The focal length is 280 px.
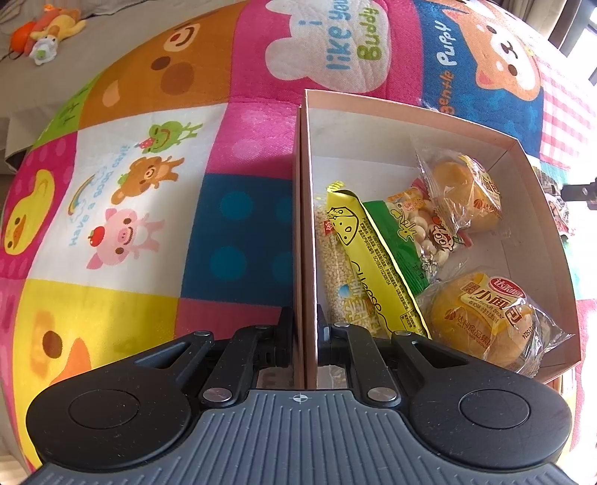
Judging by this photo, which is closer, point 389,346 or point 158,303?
point 389,346

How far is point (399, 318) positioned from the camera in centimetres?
13.2

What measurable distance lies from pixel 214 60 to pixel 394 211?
0.726ft

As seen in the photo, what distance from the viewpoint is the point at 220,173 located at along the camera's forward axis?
198 millimetres

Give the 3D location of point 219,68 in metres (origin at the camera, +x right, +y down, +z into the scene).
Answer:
(-0.079, -0.174, 0.223)

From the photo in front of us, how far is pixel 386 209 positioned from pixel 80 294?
226 millimetres

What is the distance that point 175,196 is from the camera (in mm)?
189

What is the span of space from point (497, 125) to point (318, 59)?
21.4 centimetres

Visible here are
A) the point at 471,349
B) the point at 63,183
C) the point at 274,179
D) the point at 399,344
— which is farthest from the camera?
the point at 63,183

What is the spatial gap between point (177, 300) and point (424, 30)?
341mm

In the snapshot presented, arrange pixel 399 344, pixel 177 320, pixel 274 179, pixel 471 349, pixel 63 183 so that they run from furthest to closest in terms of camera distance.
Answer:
pixel 63 183 > pixel 274 179 > pixel 177 320 > pixel 471 349 > pixel 399 344

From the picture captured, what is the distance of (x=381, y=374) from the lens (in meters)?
0.063

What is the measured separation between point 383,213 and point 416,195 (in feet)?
0.109

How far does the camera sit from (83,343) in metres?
0.141

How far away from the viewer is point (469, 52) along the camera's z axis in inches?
8.32

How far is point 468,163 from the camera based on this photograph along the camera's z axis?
169mm

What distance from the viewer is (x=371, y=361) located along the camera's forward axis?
70 mm

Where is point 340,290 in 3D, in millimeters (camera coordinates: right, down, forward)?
(22, 23, 147)

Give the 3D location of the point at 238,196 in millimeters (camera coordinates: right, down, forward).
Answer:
(-43, -36, 191)

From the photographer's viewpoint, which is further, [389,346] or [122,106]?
[122,106]

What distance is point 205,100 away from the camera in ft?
0.763

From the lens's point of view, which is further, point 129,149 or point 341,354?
point 129,149

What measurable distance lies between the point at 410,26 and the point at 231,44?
187mm
